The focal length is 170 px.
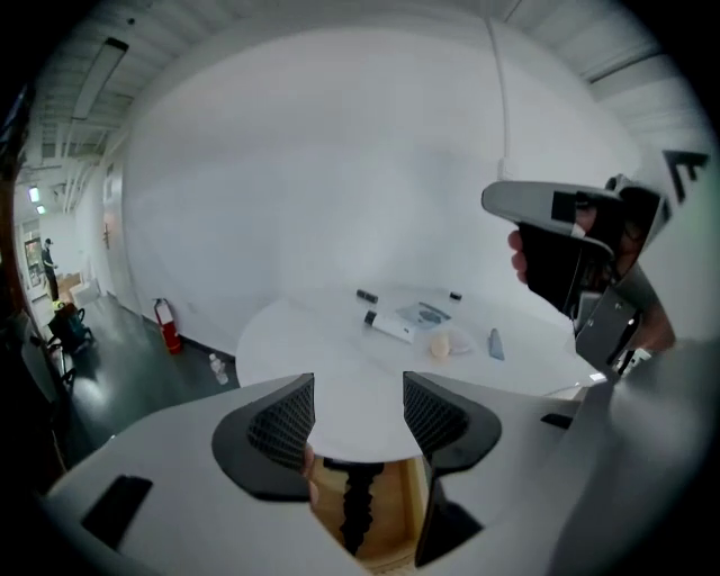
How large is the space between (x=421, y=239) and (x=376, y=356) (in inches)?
20.20

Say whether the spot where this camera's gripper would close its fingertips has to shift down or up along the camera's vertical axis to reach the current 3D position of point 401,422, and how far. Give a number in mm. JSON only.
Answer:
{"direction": "down", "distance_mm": 117}

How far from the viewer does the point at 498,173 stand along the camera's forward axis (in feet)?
1.638

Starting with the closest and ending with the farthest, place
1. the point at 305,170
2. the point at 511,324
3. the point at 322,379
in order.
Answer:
the point at 322,379, the point at 511,324, the point at 305,170

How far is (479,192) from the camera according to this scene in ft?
1.785

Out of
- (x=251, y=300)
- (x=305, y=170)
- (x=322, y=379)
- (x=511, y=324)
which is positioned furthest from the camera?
(x=251, y=300)

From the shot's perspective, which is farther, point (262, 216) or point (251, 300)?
point (251, 300)

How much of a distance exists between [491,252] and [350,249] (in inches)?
23.81

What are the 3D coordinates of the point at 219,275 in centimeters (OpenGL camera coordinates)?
(-76.9, 8.1, -78.6)

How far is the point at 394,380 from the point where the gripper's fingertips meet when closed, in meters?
0.173

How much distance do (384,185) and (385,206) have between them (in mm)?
82

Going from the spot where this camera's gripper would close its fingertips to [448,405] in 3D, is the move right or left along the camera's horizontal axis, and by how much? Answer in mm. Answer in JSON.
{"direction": "right", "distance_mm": 33}

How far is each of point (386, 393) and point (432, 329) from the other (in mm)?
240

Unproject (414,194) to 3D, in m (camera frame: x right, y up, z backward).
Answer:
(0.210, 0.364, -0.581)

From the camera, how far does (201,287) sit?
0.832 meters

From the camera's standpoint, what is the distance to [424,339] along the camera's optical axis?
367 mm

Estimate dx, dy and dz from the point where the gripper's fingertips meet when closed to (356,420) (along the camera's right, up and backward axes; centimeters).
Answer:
(-1.2, -11.1, -7.3)

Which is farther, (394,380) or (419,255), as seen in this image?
(419,255)

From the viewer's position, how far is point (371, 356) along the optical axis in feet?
0.982

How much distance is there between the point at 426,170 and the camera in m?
0.544

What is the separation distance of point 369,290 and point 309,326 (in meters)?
0.318

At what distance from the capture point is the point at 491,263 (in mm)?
631

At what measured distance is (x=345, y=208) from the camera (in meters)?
0.627

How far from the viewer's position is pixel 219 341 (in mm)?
962

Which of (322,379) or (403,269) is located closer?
(322,379)

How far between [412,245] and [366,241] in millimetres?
185

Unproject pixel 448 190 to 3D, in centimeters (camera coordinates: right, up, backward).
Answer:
(34.4, 38.3, -56.1)
